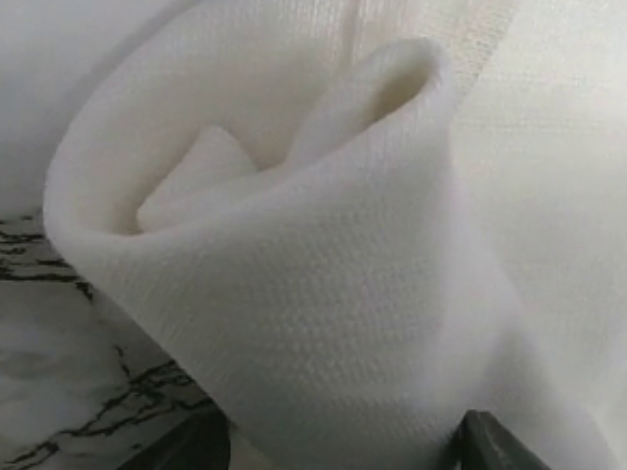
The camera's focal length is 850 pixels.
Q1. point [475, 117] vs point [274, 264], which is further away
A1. Point [475, 117].

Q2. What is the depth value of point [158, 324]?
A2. 12.1 centimeters.

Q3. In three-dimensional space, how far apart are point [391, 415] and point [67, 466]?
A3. 5.4 centimeters.

